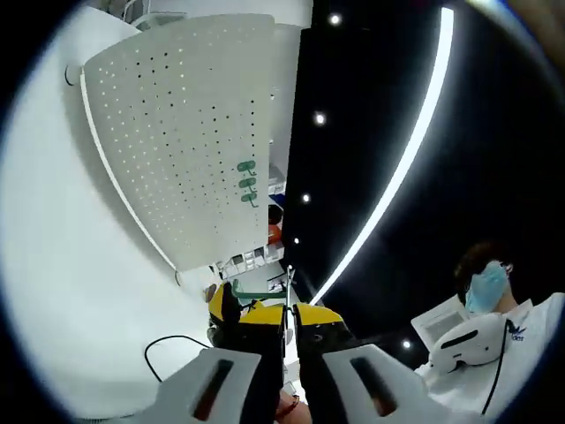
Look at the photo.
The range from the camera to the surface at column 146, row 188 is 32.7 cm.
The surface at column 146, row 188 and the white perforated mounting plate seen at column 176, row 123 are 16.5 cm apart.
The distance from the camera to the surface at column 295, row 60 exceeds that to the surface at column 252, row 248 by 146.4 cm.
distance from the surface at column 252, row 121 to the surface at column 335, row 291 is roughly 431.8 cm
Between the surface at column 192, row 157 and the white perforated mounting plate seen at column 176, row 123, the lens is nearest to the white perforated mounting plate seen at column 176, row 123.
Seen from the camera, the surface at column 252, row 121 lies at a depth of 35.0 cm.
